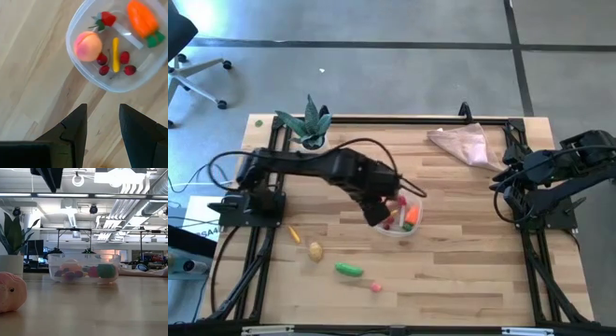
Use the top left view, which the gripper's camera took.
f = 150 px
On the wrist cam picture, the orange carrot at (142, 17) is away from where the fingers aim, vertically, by 0.077 meters up.
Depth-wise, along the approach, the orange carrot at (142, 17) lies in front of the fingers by 0.182 meters.
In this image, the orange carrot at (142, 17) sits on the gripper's right.
